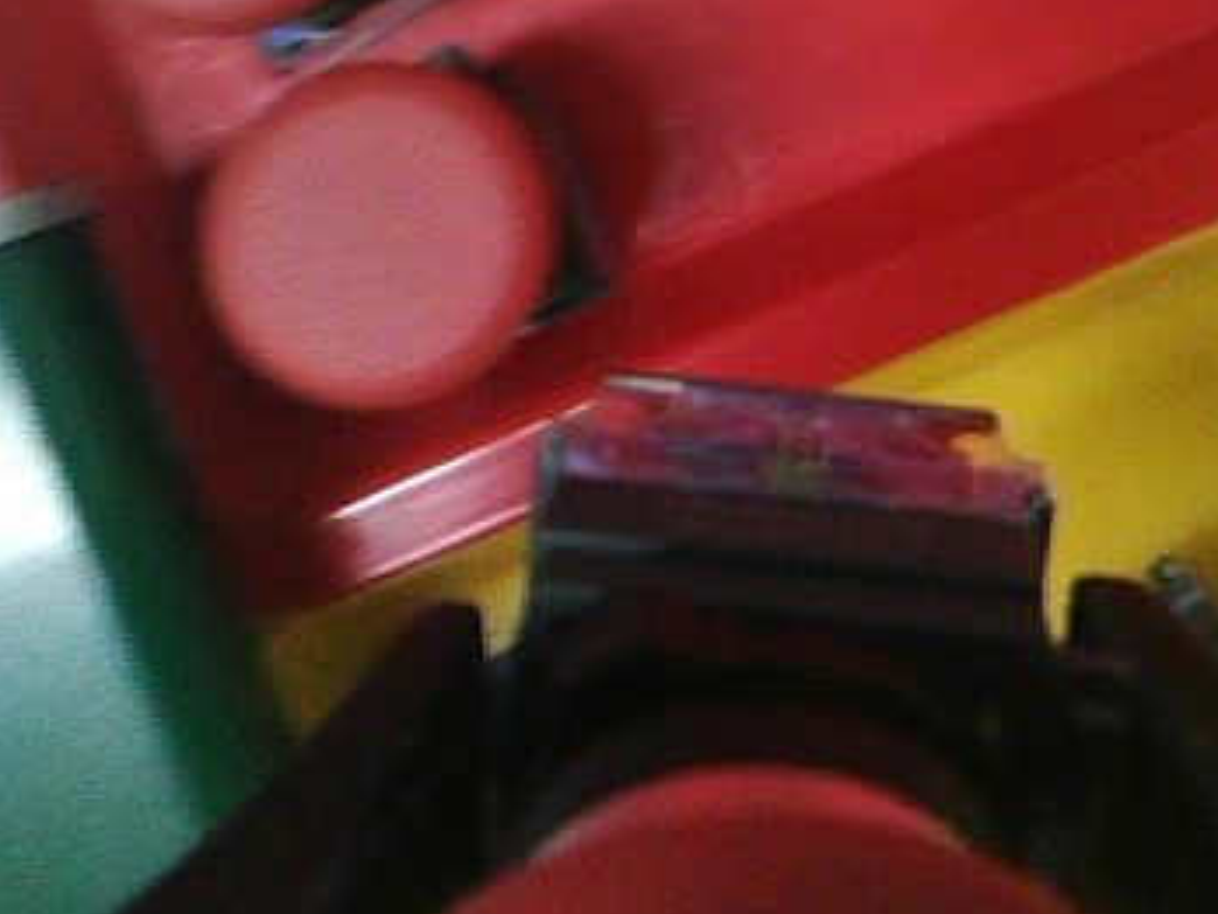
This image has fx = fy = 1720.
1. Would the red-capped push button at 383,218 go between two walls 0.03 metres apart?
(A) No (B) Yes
A
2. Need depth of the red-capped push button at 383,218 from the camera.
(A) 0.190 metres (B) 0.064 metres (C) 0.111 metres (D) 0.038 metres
A
